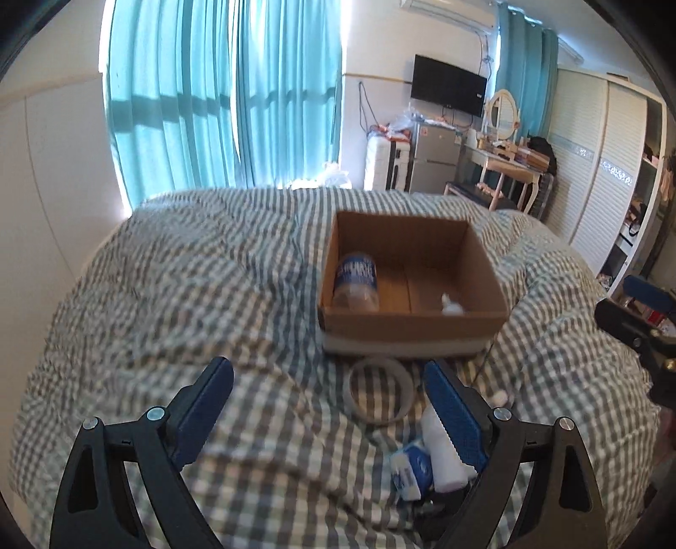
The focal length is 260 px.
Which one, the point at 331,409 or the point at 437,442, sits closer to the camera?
the point at 437,442

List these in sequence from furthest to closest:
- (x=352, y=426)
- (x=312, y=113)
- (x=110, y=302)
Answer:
(x=312, y=113)
(x=110, y=302)
(x=352, y=426)

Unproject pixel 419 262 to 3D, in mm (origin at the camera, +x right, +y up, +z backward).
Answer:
(156, 47, -426)

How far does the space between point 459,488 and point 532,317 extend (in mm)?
283

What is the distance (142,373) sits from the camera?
205mm

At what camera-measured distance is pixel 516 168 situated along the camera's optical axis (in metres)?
1.21

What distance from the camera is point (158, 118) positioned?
0.80 meters

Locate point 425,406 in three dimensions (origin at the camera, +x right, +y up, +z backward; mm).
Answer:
(118, -143, -278)

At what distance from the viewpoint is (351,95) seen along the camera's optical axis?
1732 millimetres

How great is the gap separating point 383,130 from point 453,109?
75.1 centimetres

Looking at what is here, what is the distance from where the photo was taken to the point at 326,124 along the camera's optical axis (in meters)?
1.99

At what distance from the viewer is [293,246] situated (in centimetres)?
49.1

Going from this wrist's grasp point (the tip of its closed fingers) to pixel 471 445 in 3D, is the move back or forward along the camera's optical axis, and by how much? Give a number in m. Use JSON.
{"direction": "back", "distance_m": 0.070}

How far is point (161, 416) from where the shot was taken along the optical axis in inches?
2.45

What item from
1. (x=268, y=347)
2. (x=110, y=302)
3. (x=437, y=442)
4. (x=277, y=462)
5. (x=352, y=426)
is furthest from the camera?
(x=110, y=302)

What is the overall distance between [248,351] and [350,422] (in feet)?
0.43

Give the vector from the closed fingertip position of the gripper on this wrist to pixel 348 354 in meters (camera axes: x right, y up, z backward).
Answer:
(0.024, -0.044, -0.177)

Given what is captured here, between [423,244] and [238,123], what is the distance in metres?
2.18

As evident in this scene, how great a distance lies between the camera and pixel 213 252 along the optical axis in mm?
398

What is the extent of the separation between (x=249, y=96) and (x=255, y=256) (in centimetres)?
213.0

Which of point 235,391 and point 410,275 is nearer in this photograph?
point 235,391

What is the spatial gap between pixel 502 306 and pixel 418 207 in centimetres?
41.5

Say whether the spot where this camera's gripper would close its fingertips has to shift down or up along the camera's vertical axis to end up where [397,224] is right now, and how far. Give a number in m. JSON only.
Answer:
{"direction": "up", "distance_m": 0.133}

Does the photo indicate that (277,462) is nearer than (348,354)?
Yes

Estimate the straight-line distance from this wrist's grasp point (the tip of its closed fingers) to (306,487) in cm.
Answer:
12.1

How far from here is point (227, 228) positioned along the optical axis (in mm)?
519

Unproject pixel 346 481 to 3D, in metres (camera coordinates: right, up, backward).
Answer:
(0.015, -0.162, -0.176)
